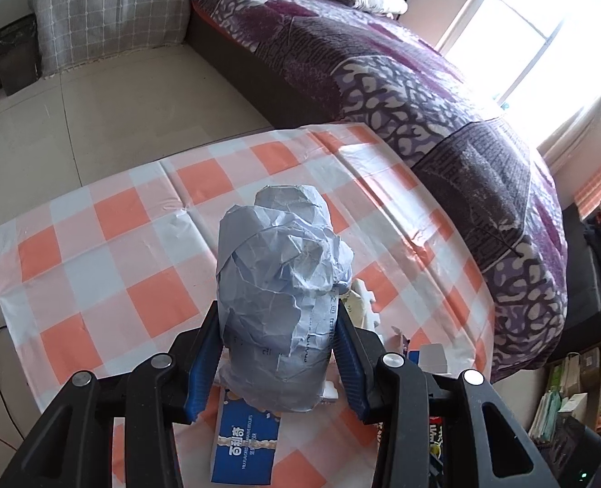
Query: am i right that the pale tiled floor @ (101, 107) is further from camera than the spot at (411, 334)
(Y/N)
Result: Y
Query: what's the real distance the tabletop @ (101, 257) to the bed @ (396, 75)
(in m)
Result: 0.706 metres
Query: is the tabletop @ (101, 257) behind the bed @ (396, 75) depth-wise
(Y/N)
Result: N
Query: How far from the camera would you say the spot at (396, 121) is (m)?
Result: 0.531 metres
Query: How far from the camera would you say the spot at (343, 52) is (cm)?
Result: 55.9 centimetres
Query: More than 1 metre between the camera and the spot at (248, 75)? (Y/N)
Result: N
